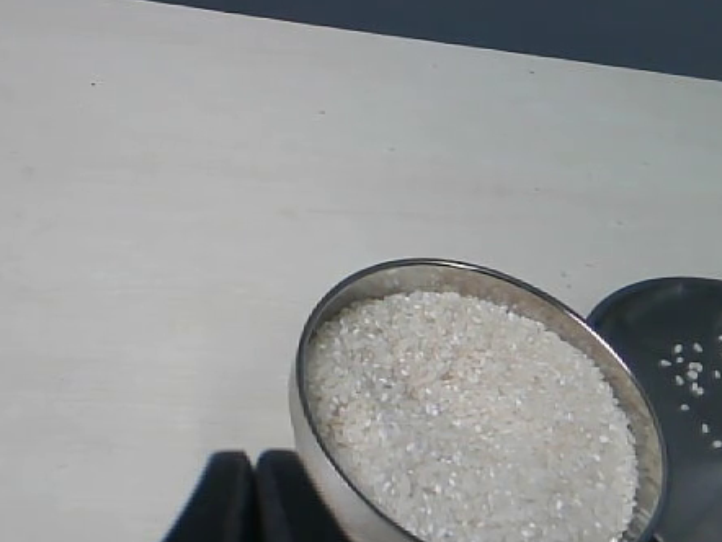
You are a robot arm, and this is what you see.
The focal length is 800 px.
- axial distance tip to the plate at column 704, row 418 (centimeters): 23.6
- fingers to the bowl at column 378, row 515 forward along the gripper's pointing direction (centimeters): 10.4
- fingertip aim correction toward the bowl (centimeters): right: 3.9, down: 7.5
- the plate left-right offset relative to the gripper (centimeters): right: 21.4
